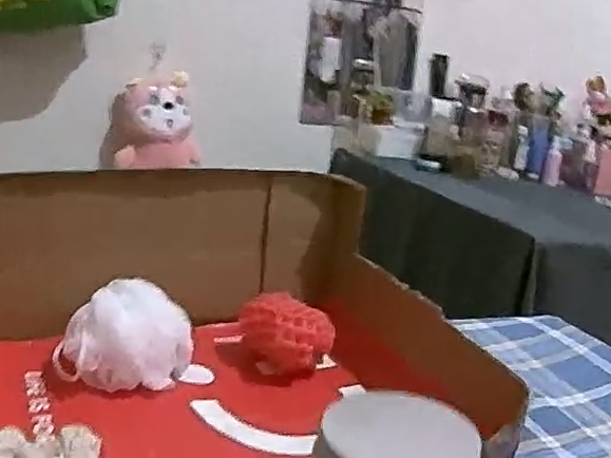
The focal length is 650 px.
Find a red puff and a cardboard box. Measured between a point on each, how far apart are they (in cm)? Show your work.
Red puff: at (289, 335), depth ≈ 47.1 cm
Cardboard box: at (25, 249), depth ≈ 49.0 cm
Offset across the image ≈ 21.4 cm
Depth offset = 49.0 - 47.1 = 1.9 cm
Straight-line distance = √(offset across the image² + depth offset²) = √(21.4² + 1.9²) = 21.5 cm
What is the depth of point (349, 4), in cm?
133.4
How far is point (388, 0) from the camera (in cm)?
135.4
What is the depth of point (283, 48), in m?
1.332
